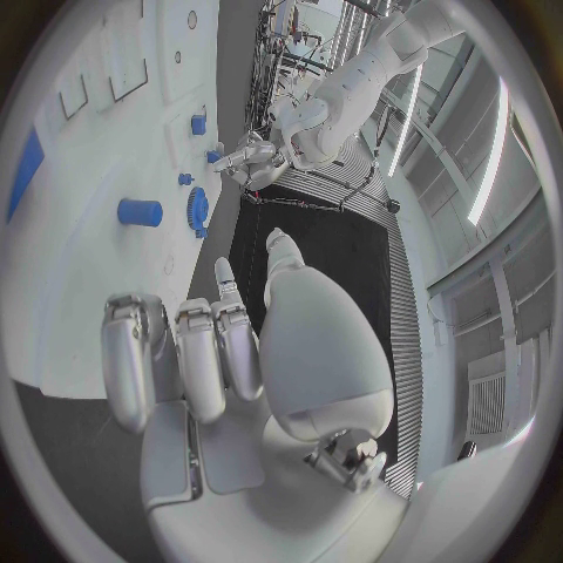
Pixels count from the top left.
point (334, 216) depth: 46.2 inches
viewer distance to point (404, 332): 43.6 inches
depth to point (381, 334): 39.7 inches
sensor-to-point (401, 185) distance: 84.1 inches
lens-to-point (397, 339) distance: 42.3 inches
point (332, 224) z distance from camera: 45.2 inches
